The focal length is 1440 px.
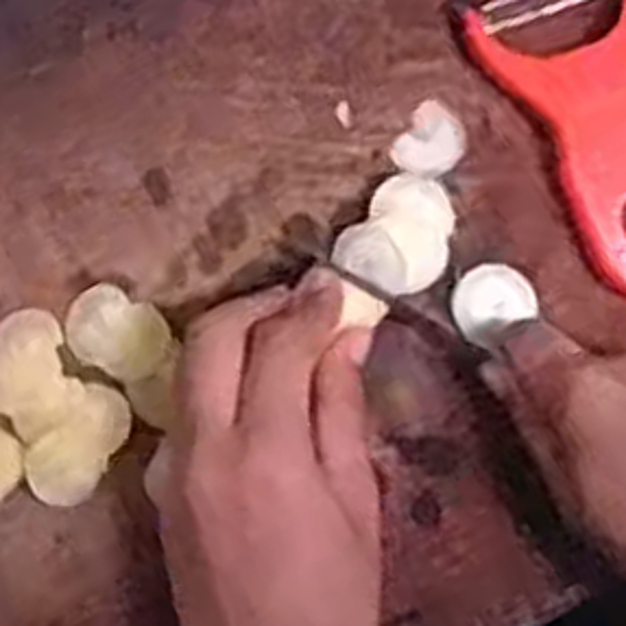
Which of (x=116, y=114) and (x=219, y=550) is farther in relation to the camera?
(x=116, y=114)

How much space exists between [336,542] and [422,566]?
0.224 ft

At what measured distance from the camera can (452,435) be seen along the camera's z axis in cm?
48.1

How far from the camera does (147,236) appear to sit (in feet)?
1.58

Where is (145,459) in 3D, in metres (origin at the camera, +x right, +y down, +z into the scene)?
(-0.054, 0.047, 0.470)

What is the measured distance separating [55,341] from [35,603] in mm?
82

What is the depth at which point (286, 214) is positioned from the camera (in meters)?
0.49

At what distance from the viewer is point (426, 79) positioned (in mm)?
496

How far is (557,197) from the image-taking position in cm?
49.4

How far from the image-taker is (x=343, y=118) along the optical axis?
0.49 meters

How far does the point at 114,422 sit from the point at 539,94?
6.99 inches

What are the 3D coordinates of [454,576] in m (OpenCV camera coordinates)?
(0.044, 0.083, 0.478)

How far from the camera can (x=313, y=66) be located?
49.6 cm

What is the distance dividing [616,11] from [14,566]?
0.27 meters

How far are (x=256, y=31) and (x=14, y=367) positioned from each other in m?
0.14

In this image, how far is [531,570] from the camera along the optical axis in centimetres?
47.8

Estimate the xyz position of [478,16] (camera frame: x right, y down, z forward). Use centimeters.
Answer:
(5.7, -10.2, 49.4)

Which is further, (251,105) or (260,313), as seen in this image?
(251,105)

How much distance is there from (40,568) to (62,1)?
0.19 m

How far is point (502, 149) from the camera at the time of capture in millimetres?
495

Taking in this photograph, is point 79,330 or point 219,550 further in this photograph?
point 79,330
